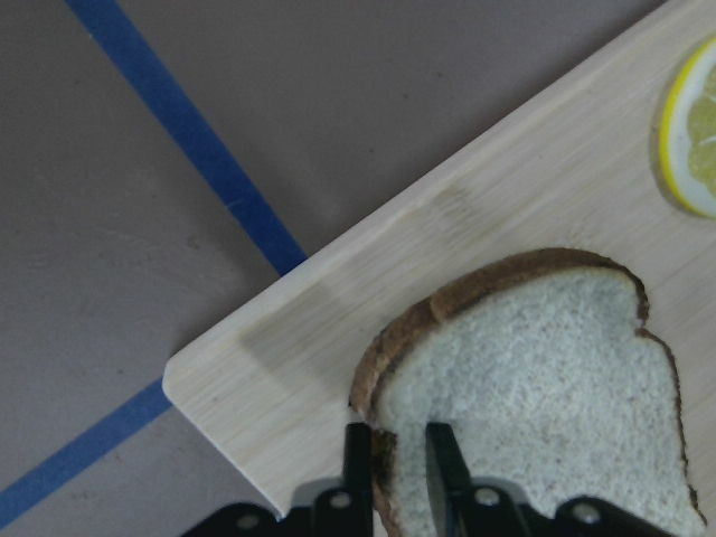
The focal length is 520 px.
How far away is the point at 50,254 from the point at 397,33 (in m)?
0.112

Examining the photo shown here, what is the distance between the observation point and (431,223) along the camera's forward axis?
147 mm

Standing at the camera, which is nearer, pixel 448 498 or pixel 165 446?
pixel 448 498

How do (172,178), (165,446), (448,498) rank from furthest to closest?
(165,446), (172,178), (448,498)

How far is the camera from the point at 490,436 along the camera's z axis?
0.517ft

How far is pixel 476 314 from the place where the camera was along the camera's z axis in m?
0.145

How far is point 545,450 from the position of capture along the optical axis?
0.164 meters

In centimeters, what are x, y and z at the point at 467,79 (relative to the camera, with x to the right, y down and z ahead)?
(3.1, -5.5, 15.2)

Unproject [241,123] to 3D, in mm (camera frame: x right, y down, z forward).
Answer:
(-32, -39, 141)

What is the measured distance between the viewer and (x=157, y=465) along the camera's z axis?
6.44 inches

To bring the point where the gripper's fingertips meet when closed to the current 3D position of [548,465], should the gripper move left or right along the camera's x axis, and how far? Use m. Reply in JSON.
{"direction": "right", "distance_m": 0.049}

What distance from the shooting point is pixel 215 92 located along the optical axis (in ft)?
0.452

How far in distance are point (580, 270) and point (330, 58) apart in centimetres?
9.1

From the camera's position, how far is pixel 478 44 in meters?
0.150

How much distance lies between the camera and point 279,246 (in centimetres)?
15.3

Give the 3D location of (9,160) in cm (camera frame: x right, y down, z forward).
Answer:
(-8.9, -2.7, 13.1)

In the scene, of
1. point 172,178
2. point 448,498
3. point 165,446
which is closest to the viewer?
point 448,498

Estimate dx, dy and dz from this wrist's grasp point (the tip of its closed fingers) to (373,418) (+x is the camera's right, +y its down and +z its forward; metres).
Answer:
(-0.008, -0.015, -0.013)

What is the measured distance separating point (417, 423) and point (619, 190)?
93 mm

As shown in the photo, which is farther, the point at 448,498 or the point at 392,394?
the point at 392,394

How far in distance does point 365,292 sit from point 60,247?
0.273ft

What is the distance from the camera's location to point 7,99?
0.128 m

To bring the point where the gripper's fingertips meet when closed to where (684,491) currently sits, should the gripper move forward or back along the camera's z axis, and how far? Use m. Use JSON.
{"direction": "forward", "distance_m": 0.022}

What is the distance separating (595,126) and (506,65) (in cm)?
3.2

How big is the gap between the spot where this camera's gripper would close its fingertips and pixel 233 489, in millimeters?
57

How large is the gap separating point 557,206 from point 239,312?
9.9cm

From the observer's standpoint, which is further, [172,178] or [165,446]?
[165,446]
